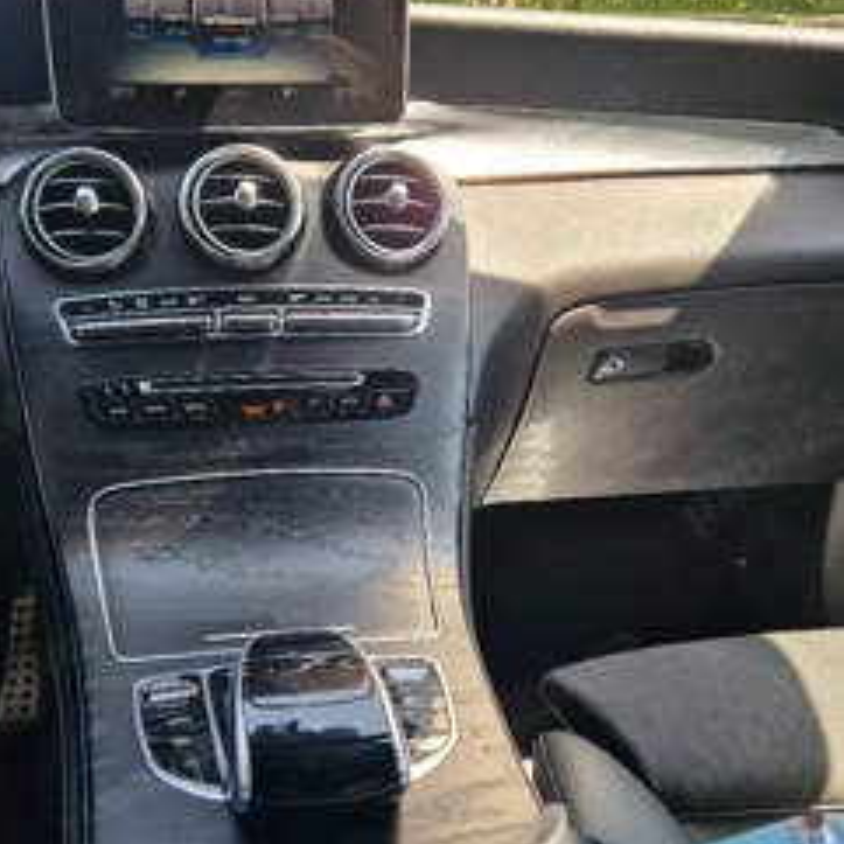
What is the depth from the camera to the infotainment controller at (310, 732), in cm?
42.7
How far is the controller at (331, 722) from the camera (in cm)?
42.7
